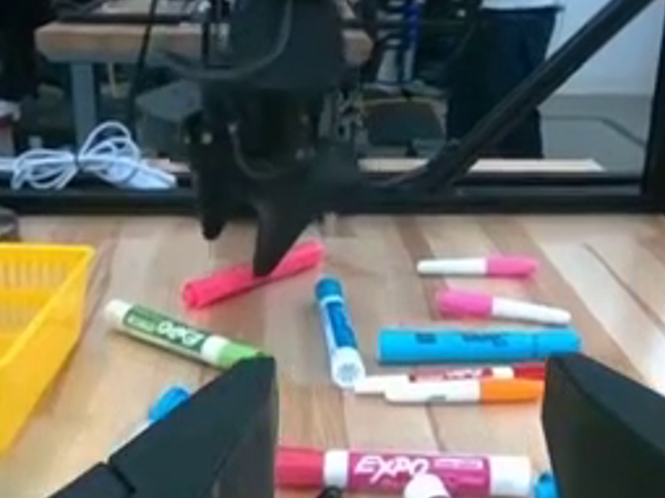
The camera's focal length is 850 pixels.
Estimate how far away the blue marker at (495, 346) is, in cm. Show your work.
Actual size ≈ 12.2 cm
Opposite edges: (379, 346), (577, 346)
Size in the image = 577 − 379 = 198 px
Depth = focal length × actual size / size in the image = 850 × 12.2 / 198 = 52.4 cm
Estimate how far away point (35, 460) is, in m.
0.41
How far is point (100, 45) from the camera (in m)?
1.96
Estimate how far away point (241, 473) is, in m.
0.08
